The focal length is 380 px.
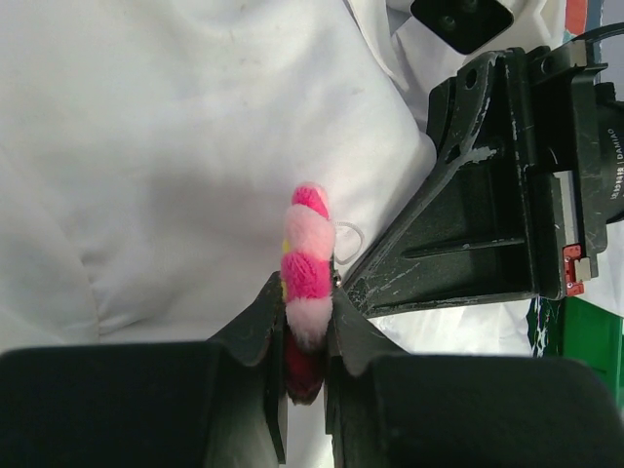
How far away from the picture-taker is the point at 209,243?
0.487ft

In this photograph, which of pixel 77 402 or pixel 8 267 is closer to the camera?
pixel 77 402

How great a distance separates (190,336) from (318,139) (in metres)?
0.095

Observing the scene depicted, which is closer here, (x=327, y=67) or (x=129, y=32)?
(x=129, y=32)

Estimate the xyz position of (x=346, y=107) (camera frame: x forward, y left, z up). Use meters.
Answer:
(0.162, -0.014, 0.055)

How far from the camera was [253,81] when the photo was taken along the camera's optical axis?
150mm

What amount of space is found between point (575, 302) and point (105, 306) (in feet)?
1.782

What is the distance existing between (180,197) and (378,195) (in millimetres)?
83

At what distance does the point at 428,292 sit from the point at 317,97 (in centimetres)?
9.6

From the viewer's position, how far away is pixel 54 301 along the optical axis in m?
0.116

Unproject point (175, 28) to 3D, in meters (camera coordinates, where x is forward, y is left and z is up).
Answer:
(0.133, 0.049, 0.074)

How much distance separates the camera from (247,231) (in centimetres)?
15.9

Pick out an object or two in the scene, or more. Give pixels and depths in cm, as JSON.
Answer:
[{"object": "shirt", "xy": [146, 146], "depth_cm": 13.0}, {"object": "brooch", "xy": [307, 258], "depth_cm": 9.6}]

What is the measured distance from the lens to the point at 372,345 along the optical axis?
0.084 metres

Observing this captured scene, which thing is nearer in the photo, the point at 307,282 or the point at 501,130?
the point at 307,282

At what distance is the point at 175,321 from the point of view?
0.467 feet

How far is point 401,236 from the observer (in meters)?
0.161

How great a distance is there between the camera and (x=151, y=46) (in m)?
0.129
